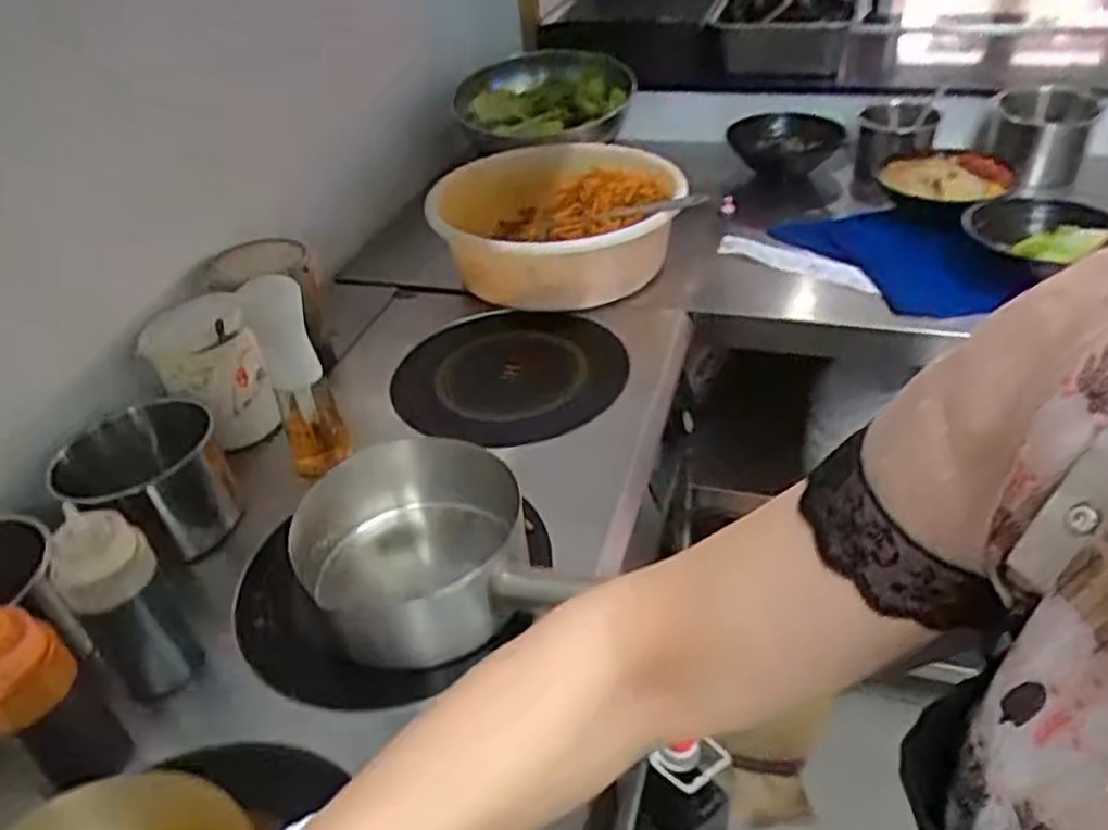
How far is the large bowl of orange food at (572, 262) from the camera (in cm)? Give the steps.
Opposite edges: (427, 195), (688, 195)
True size ~ 35.8 cm
Size in pixels = 688 - 427 = 261 px
Focal length ~ 830 px
Distance = focal length * true size / size in pixels = 830 * 35.8 / 261 = 113.8 cm
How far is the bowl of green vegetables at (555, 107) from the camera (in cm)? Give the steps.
Opposite edges: (452, 104), (637, 87)
True size ~ 29.7 cm
Size in pixels = sqrt((637 - 452)**2 + (104 - 87)**2) = 186 px
Distance = focal length * true size / size in pixels = 830 * 29.7 / 186 = 132.5 cm
